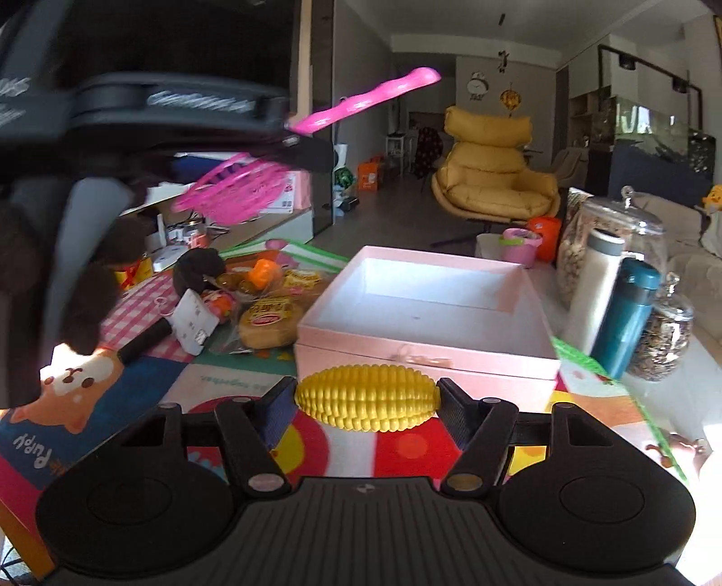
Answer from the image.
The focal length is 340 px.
**Question:** What's the camera's distance to the yellow toy corn at column 368, row 397?
**Answer:** 11.4 cm.

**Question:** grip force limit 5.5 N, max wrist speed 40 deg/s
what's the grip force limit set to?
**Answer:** 5.5 N

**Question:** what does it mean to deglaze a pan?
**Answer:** adding liquid to loosen browned bits

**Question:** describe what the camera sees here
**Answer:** A black gripper holds a yellow corn-like object over a colorful tabletop with a pink and white open box, assorted items and bottles, with a living space behind.

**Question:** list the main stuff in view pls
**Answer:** gripper, yellow corn-like object, pink-white box, packaged food, bottles, glass jars, tan armchair

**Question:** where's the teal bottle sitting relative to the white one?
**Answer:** The teal bottle is right next to the white bottle, beside the glass jars.

